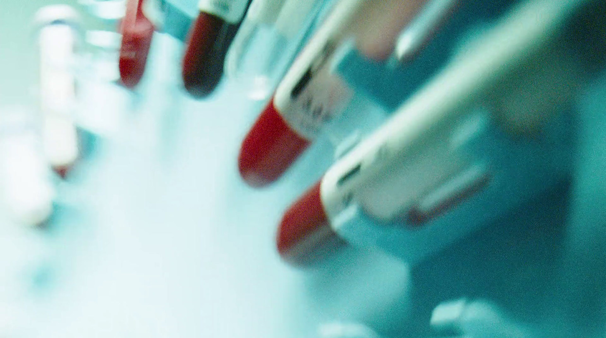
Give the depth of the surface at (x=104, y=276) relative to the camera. 31.8cm
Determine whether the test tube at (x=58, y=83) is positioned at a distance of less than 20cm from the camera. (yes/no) No
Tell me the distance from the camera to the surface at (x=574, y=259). 17.6cm
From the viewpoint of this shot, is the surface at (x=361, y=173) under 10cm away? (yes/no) No
